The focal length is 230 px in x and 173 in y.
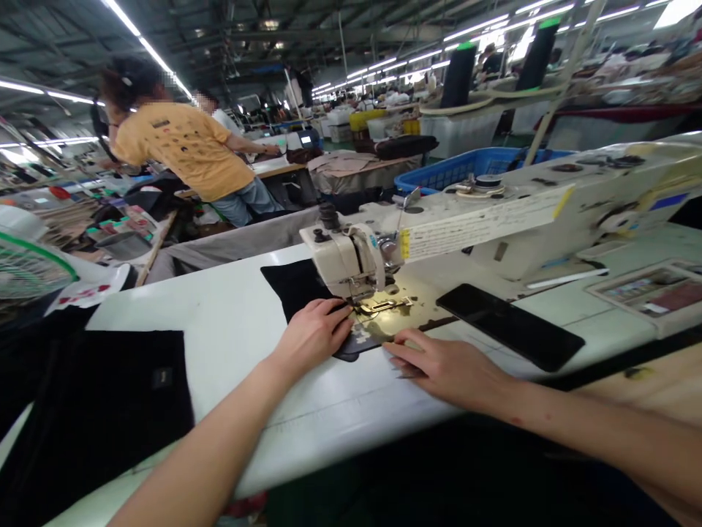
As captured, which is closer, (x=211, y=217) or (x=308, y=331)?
(x=308, y=331)

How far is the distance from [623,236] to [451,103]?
0.432 metres

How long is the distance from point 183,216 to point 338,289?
1672 millimetres

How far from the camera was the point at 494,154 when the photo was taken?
4.195 feet

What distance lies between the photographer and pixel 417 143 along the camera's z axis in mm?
1462

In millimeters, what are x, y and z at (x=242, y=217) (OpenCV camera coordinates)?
(-776, -434, 1563)

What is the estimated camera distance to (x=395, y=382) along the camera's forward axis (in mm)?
299

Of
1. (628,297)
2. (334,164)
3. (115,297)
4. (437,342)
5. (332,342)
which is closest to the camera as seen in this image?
(437,342)

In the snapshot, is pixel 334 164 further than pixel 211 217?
No

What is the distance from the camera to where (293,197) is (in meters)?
2.025

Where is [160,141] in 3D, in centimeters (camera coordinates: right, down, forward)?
(-91.4, -77.4, 101.0)

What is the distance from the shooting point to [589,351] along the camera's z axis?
0.314m

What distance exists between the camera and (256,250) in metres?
1.047

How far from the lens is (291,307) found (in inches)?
16.13

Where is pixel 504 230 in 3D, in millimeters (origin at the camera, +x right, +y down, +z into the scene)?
(186, -54, 294)

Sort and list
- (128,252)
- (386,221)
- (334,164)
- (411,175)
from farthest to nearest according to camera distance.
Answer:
(334,164)
(411,175)
(128,252)
(386,221)

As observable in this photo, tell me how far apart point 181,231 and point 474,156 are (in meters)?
1.813

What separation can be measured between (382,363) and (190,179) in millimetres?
1553

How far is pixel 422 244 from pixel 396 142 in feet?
5.050

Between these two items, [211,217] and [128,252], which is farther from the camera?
[211,217]

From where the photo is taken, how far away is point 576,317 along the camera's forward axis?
35.8 cm

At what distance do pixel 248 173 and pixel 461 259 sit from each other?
136.6 centimetres

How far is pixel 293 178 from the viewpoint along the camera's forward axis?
1.785 metres
